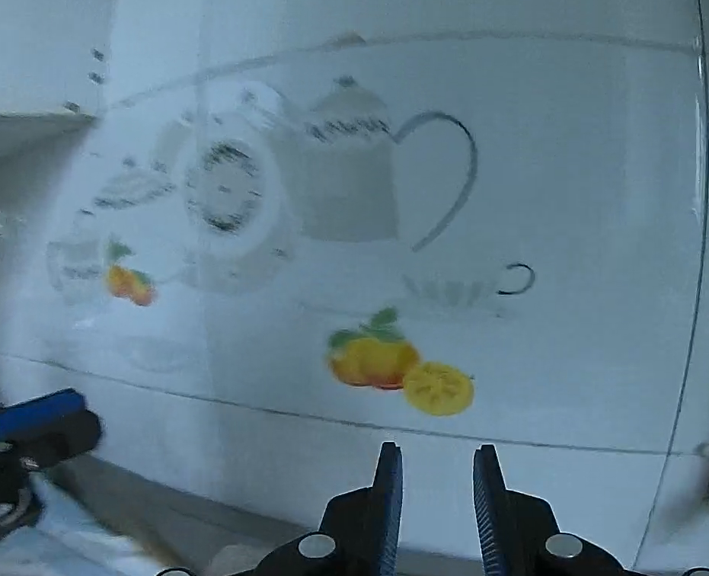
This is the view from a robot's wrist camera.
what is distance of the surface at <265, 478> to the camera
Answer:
36.1 cm.
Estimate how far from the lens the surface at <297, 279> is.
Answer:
31.0 cm.
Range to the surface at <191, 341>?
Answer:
35.9 cm.
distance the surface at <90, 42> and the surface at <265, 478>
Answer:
41.0 cm.
